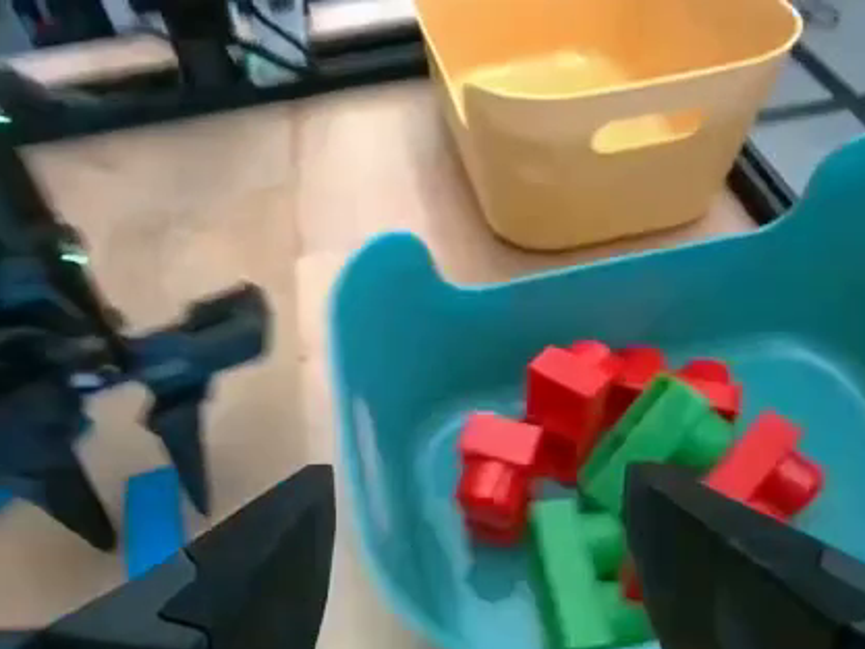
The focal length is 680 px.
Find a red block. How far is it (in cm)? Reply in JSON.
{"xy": [764, 473], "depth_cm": 28.0}
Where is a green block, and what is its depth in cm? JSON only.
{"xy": [671, 432], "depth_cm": 28.1}
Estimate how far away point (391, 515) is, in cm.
26.3
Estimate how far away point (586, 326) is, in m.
0.34
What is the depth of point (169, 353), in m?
0.28
